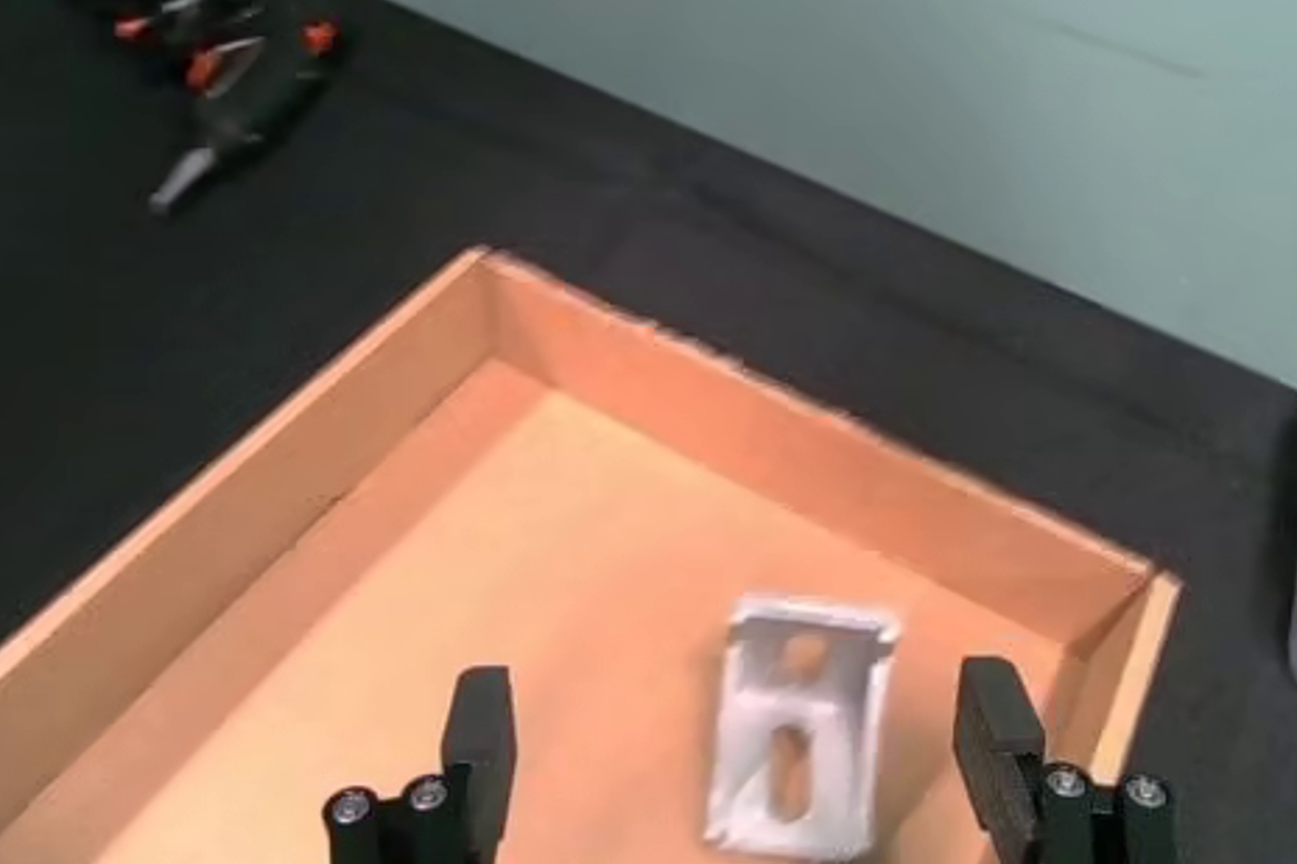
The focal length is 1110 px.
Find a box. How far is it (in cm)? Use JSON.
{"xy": [526, 482], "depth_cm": 30.5}
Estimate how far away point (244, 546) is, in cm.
26.9
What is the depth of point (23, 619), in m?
0.269
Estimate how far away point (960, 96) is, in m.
0.661
